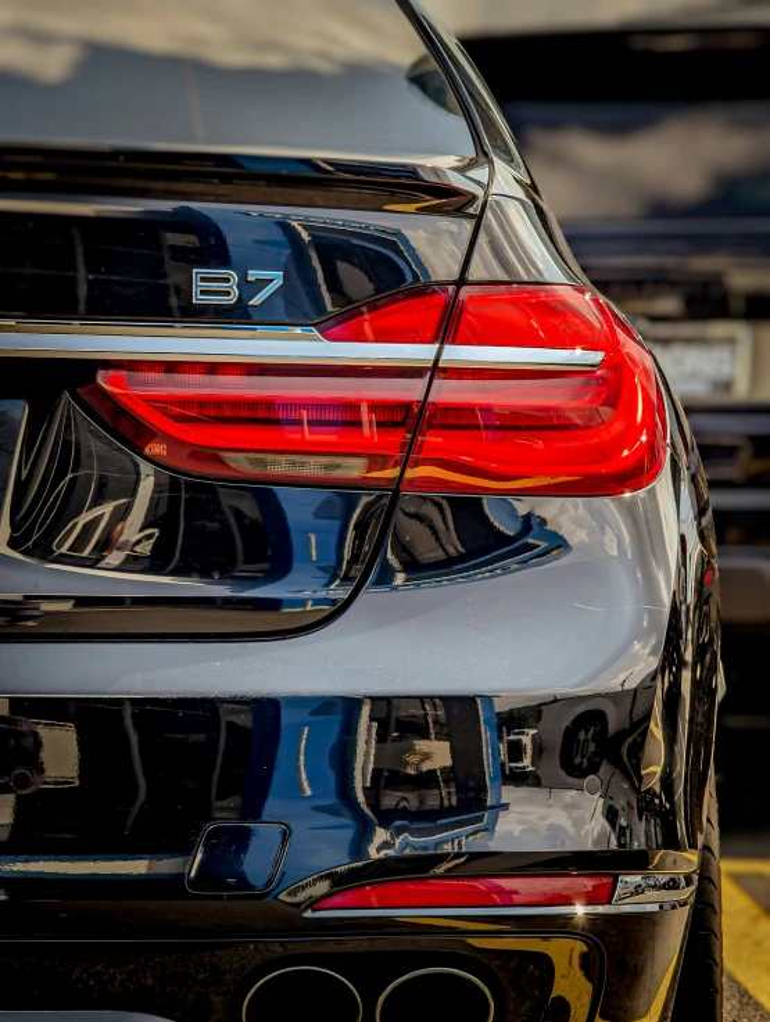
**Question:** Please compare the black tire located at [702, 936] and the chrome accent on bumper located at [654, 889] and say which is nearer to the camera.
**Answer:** The chrome accent on bumper

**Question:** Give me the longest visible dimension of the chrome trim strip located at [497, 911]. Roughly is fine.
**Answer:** About 37 cm

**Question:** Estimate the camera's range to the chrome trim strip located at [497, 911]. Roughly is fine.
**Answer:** About 192 cm

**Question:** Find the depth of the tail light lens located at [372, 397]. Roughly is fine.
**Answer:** About 195 cm

